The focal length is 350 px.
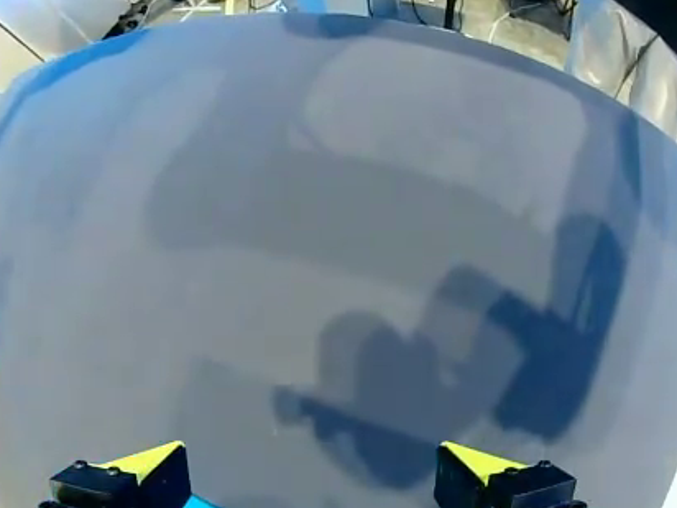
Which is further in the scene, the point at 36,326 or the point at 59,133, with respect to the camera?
the point at 59,133

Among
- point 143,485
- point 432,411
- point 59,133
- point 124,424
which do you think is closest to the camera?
point 143,485

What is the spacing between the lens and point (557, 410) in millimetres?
255

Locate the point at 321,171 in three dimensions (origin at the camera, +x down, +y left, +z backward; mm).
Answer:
(-84, 17, -348)

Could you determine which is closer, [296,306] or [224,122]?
[296,306]

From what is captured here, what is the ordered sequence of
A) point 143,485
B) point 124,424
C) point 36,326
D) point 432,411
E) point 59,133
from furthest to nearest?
1. point 59,133
2. point 36,326
3. point 124,424
4. point 432,411
5. point 143,485

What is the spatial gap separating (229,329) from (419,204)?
8.53 inches

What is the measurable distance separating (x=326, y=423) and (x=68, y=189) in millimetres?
488

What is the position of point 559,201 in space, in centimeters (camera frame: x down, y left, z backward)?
(-6.6, -23.3, -31.4)

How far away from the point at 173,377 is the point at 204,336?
0.056m

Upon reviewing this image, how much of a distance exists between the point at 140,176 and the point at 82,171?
0.134 meters

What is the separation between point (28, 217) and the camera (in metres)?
0.407

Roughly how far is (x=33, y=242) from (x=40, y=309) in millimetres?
120

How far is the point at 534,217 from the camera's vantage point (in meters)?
0.311

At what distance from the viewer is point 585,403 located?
25.2 cm

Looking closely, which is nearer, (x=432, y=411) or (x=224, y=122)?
(x=432, y=411)

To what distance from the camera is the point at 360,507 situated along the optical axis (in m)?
0.249

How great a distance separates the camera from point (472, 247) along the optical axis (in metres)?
0.309

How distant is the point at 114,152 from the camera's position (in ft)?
1.331

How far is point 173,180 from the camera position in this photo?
0.372 m

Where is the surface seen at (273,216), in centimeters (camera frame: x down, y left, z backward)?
(-3.8, 6.3, -34.0)

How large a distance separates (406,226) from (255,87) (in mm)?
260

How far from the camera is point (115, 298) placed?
0.337 m
